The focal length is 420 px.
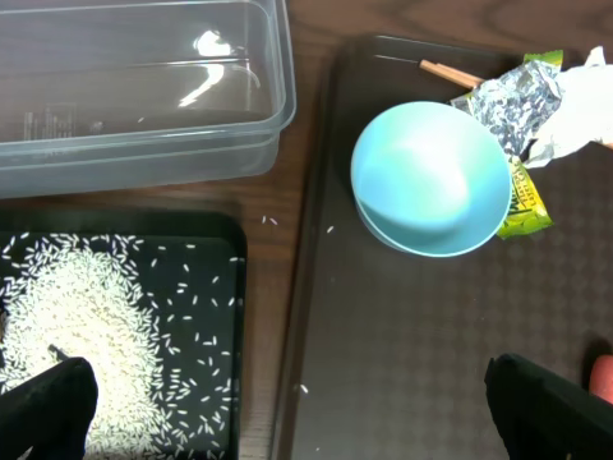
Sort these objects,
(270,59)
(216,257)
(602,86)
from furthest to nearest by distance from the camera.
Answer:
(602,86)
(216,257)
(270,59)

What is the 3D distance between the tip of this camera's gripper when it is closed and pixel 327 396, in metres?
0.228

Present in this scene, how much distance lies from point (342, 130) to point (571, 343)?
250 mm

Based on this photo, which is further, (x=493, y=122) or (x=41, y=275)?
(x=493, y=122)

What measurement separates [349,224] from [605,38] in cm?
32.2

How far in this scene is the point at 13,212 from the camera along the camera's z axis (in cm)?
31.1

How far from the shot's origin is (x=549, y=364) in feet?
1.062

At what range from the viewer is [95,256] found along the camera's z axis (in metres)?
0.316

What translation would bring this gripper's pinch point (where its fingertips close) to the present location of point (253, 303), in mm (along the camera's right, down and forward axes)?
(-37, 22, 223)

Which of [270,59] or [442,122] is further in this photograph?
[442,122]

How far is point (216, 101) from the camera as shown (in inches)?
14.14

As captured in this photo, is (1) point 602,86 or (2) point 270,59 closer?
(2) point 270,59

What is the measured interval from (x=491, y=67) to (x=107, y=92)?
0.348 metres

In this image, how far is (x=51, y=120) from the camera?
34.4 cm

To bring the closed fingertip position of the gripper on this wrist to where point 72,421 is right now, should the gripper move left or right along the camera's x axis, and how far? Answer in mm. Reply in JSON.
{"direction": "left", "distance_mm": 45}

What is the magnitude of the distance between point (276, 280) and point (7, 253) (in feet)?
0.689

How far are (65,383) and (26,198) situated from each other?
301mm

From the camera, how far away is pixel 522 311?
1.092 feet

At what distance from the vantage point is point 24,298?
0.305m

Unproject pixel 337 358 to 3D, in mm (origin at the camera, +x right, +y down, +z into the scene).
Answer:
(23, 96, 312)

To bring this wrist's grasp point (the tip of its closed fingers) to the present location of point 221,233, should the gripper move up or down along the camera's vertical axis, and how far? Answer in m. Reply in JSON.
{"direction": "up", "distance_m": 0.031}

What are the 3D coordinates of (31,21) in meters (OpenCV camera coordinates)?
(-0.208, -0.157, 0.303)

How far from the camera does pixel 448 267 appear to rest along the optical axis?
0.337m

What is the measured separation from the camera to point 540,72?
321 millimetres

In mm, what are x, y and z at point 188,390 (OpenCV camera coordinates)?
(-86, 117, 298)

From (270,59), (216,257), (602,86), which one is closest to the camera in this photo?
(270,59)

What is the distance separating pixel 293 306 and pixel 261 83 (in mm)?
197
